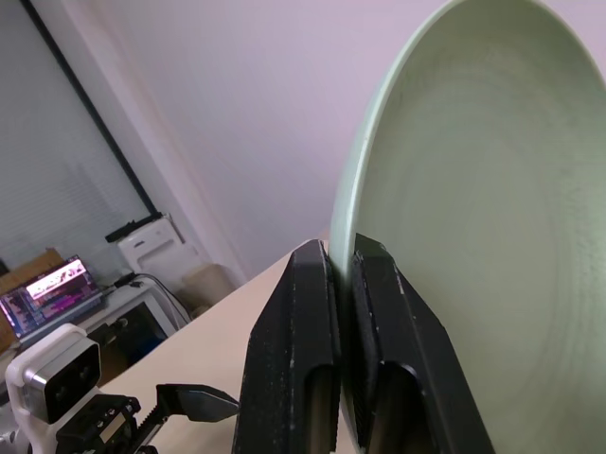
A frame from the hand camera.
Quick one: the surface at (78, 336) nearer the lens than the surface at (375, 311)? (Y/N)
N
The surface at (528, 235) is how far from the surface at (570, 88)?
Around 6.4 cm
What is the distance between the camera and the surface at (528, 235)?
Around 16.4 cm
Can you tell if the surface at (552, 342) is more than 33 cm away from the camera? (Y/N)
N
